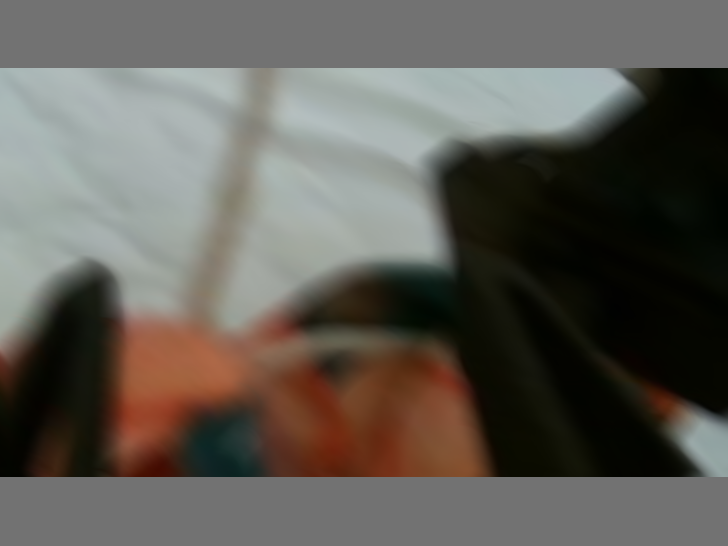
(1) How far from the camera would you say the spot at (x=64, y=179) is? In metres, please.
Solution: around 0.56 m
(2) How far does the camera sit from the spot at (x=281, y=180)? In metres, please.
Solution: around 0.61 m
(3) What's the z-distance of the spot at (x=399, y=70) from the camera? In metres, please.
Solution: around 0.69 m
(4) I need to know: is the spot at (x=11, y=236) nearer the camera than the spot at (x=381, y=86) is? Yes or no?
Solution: yes
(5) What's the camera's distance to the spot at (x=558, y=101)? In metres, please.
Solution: around 0.72 m
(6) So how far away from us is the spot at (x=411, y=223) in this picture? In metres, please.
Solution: around 0.62 m
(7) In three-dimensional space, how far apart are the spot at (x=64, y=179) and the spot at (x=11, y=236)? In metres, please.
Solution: around 0.06 m
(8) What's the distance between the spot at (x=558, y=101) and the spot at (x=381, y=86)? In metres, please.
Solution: around 0.14 m
